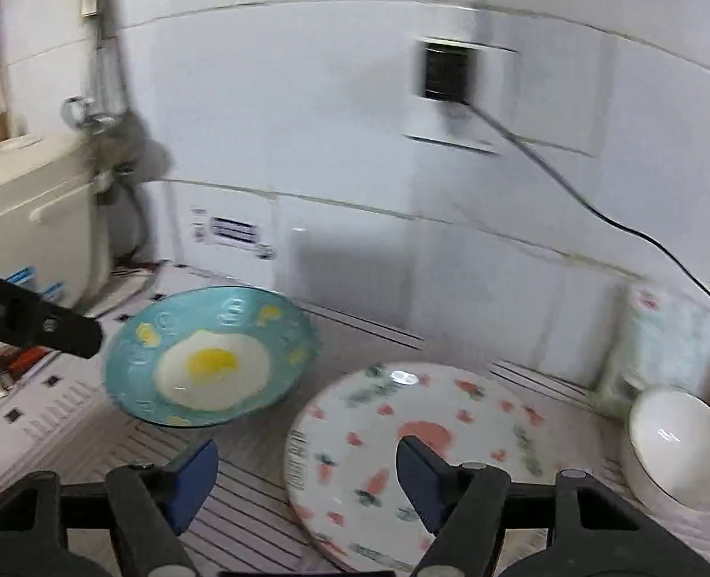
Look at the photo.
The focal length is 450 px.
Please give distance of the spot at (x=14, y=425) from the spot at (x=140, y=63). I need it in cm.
39.3 centimeters.
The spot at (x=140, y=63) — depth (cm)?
42.3 centimeters.
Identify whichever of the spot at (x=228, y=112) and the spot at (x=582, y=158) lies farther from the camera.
The spot at (x=228, y=112).
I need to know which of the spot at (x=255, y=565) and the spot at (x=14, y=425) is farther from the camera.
The spot at (x=14, y=425).
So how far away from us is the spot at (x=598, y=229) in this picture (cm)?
33.7 centimeters.
